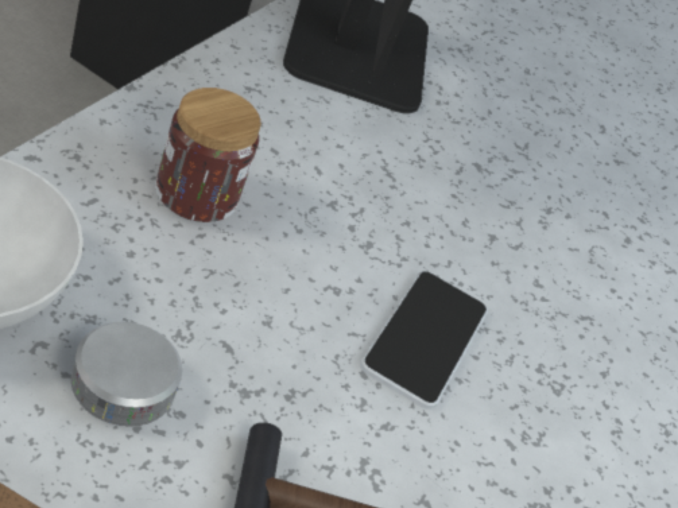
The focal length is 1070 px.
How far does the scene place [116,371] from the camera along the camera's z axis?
2.688 ft

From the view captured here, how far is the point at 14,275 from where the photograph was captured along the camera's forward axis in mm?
892

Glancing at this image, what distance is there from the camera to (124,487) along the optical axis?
79.0 centimetres

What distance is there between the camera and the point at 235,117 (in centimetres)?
97.4

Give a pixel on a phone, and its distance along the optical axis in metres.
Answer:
[425, 340], 0.992 metres

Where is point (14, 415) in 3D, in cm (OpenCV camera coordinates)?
(-24.9, 12.4, 80.2)

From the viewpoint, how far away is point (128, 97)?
3.665ft

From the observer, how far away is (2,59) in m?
2.20

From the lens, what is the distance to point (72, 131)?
105.2cm

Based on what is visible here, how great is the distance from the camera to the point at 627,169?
1.32 metres

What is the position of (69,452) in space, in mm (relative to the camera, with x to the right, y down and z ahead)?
(-204, 150, 796)

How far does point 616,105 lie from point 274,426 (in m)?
0.79
